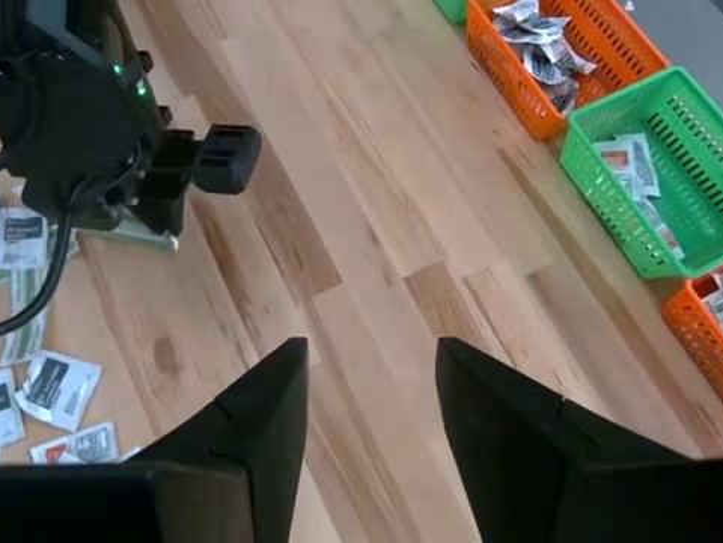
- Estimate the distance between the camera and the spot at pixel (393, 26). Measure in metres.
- The distance from the camera to the spot at pixel (393, 26) is 0.486m.
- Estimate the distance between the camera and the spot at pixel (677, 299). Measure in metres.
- The distance from the camera to the spot at pixel (677, 299) is 0.372m.
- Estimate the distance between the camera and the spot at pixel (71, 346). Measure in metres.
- The distance from the camera to the spot at pixel (71, 346) is 0.372m.
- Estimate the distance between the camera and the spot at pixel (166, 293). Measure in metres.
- The distance from the camera to the spot at pixel (166, 293) is 0.390m.
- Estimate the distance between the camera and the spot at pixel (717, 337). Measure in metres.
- The distance from the camera to the spot at pixel (717, 337) is 0.351m.
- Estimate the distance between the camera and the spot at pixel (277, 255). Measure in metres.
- The distance from the camera to the spot at pixel (277, 255) is 0.405m.
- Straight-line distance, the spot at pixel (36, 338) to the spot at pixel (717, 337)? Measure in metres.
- In the real scene, the spot at pixel (36, 338) and the spot at pixel (717, 337) are separated by 0.505m, point to point.
